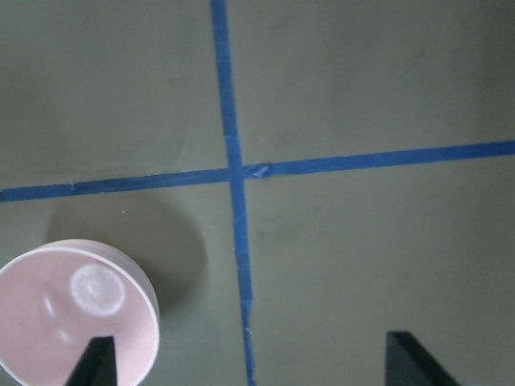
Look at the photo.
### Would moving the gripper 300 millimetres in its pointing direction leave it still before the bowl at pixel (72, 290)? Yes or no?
No.

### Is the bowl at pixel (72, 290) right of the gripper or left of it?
Left.

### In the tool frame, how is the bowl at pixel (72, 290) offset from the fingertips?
Left by 124 millimetres, down by 43 millimetres, forward by 178 millimetres.

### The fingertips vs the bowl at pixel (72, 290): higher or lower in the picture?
Lower.

